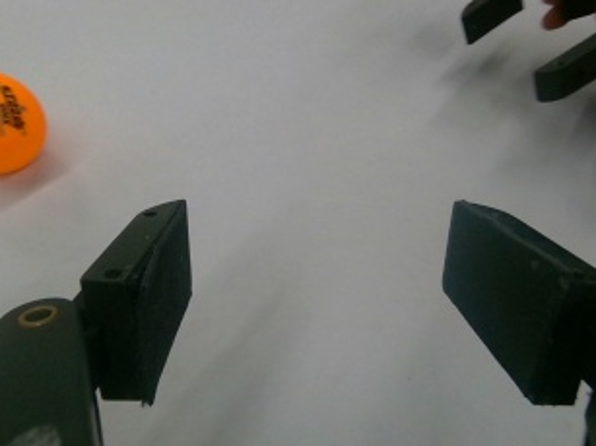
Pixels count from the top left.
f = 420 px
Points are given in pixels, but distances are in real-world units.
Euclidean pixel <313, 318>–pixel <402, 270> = 5.1cm
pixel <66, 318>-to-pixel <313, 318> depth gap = 10.5cm
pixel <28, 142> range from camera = 15.9cm
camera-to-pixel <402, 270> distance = 19.6cm
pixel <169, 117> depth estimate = 21.4cm
